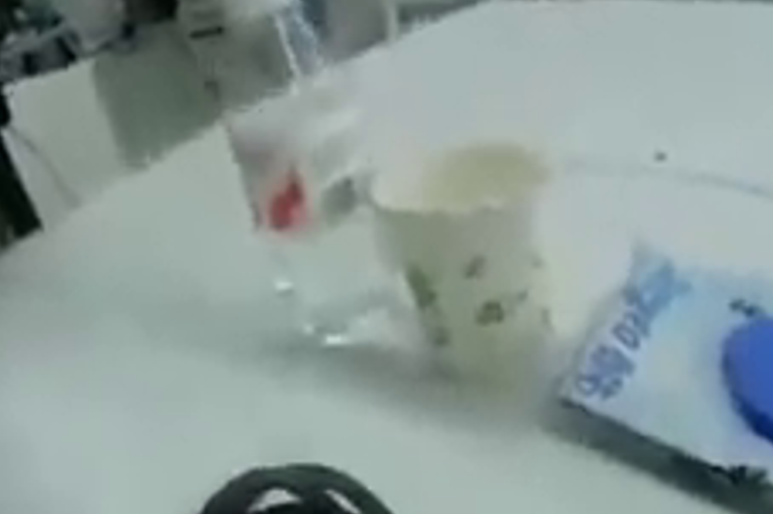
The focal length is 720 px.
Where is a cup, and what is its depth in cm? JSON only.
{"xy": [454, 212], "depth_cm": 24.9}
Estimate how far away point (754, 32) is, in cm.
69.3
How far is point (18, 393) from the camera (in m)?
0.382
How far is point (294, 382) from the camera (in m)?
0.330
